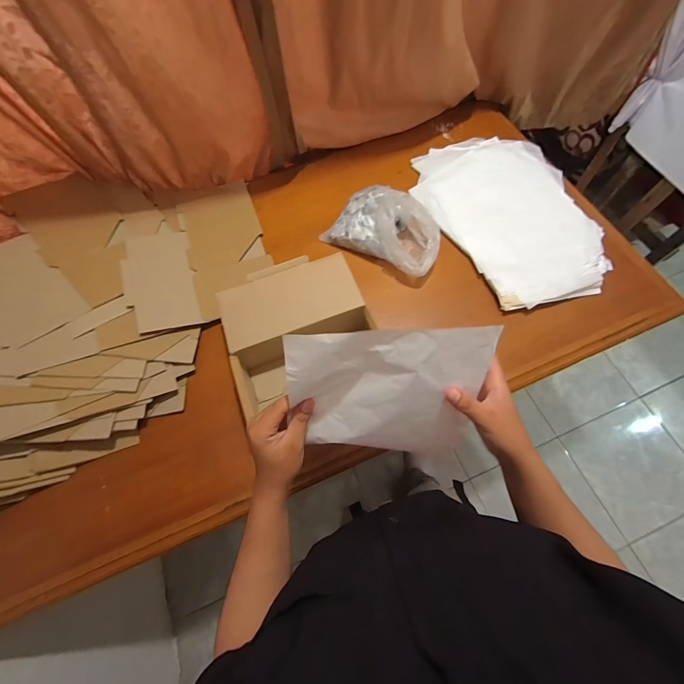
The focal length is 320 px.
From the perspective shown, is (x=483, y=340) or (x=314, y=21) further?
(x=314, y=21)

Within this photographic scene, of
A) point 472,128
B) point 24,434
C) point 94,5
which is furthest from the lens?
point 472,128

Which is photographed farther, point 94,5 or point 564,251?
point 564,251

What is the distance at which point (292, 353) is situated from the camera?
28.9cm

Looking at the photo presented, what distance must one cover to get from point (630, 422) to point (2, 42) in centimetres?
210.1

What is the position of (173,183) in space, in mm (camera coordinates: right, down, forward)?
(-454, -425, 862)

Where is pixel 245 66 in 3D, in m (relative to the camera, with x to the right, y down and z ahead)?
(-0.190, -0.546, 0.635)

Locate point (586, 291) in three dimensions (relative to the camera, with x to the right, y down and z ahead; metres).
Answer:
(0.529, -0.108, 0.693)

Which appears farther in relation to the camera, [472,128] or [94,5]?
[472,128]

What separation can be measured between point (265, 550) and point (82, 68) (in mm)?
828

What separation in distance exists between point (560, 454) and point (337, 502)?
0.934m

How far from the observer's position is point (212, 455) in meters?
0.657

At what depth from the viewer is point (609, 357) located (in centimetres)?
140.6

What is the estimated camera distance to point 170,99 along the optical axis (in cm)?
62.8

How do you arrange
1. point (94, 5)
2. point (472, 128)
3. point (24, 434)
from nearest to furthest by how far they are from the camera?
point (94, 5), point (24, 434), point (472, 128)

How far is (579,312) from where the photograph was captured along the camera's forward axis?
2.269ft

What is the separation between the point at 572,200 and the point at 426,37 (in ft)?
1.609

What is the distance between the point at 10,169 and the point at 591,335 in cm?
134.9

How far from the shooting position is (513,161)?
2.743ft

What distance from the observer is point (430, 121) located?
3.060ft

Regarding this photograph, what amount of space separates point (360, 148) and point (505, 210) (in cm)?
45.2

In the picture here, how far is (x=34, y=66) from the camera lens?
22.71 inches

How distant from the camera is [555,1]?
2.416 feet
